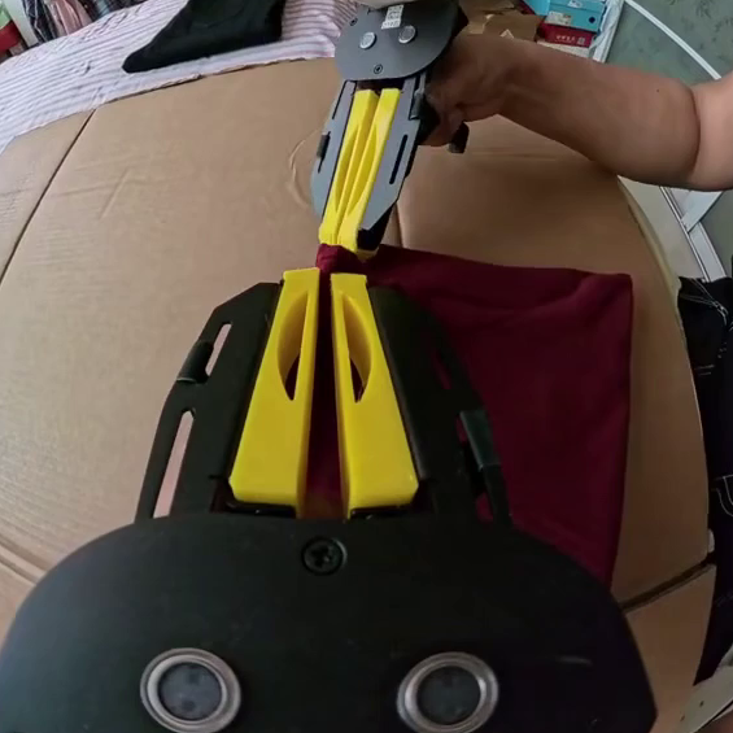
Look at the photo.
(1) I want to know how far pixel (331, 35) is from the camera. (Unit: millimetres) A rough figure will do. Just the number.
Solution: 582
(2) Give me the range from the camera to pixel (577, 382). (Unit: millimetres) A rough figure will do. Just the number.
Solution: 290
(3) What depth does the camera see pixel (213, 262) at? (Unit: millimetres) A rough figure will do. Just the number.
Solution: 379
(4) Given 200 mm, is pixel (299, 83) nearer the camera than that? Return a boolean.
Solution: False
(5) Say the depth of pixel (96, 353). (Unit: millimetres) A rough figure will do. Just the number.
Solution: 348
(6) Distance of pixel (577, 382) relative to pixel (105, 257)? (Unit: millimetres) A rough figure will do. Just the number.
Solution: 553
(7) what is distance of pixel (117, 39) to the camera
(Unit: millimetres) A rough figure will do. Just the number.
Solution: 672
